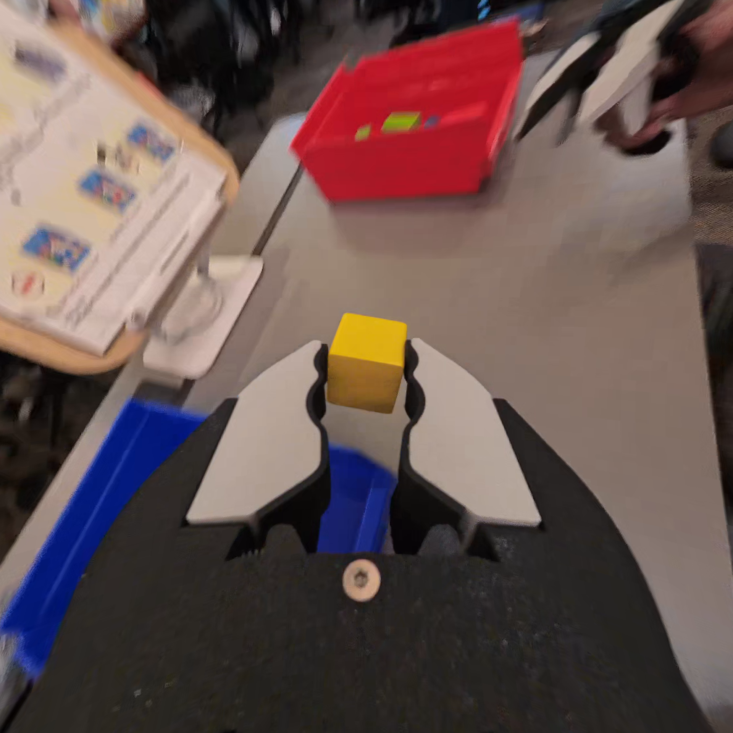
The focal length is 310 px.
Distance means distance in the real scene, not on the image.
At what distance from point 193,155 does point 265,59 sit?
393.1 cm

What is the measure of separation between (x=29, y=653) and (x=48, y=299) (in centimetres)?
30.9

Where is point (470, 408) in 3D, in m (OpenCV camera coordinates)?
(0.030, 0.012, 0.089)

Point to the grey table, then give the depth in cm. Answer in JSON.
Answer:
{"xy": [515, 317], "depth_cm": 33.9}

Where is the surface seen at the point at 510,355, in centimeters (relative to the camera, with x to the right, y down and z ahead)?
(15.1, -1.1, 32.3)

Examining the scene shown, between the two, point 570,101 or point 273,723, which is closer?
point 273,723

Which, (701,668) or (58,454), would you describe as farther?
(58,454)

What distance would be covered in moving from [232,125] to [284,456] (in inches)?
139.93

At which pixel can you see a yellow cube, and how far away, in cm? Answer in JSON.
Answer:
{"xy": [365, 363], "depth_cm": 11.7}

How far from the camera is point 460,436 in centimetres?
8.0

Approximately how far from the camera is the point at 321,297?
1.485 feet

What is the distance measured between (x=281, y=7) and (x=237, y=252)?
3.796m

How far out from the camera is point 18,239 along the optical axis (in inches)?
11.89

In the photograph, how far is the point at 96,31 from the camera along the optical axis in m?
1.840

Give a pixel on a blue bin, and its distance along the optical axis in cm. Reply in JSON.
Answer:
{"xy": [99, 496], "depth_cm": 31.7}

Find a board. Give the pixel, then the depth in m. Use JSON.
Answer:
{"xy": [91, 178], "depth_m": 0.340}

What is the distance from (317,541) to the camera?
30.3 cm

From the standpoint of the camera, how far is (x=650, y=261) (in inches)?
12.47

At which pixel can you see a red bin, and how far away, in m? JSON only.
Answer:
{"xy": [412, 131], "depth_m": 0.379}

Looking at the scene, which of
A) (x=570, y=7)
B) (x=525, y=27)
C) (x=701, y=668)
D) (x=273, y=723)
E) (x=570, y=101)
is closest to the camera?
(x=273, y=723)

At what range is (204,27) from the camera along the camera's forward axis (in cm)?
209.4

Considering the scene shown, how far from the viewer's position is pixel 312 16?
311.1 centimetres
